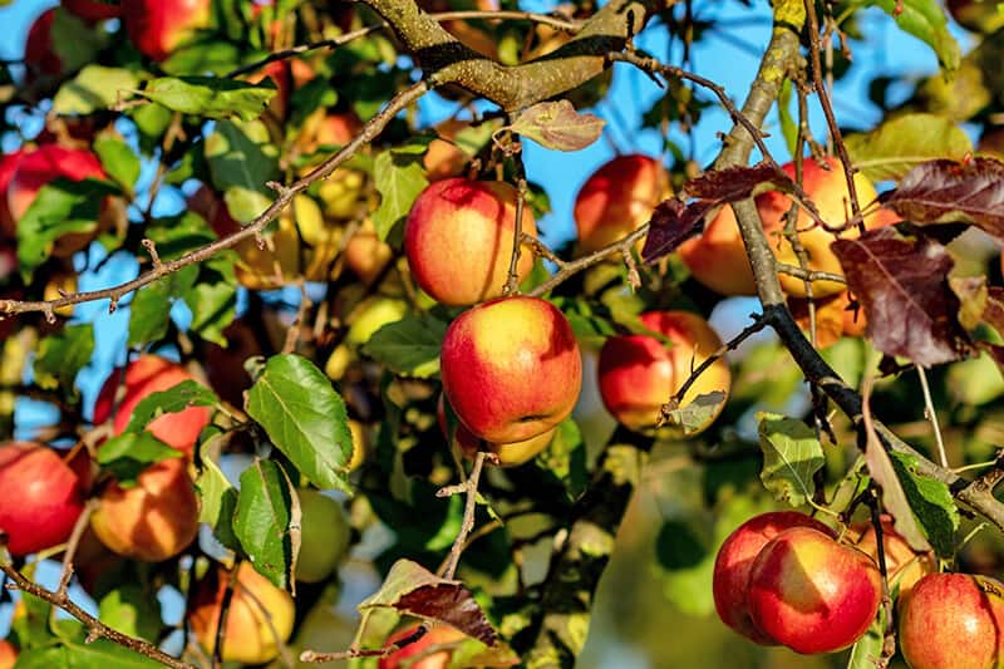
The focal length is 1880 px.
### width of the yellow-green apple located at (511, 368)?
Close to 0.073 m.

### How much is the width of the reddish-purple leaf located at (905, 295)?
About 0.045 m, judging by the image.

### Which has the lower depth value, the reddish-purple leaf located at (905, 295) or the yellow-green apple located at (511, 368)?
It looks like the reddish-purple leaf is nearer.

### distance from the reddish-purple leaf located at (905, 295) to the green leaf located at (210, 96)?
Looks like 0.462 m.

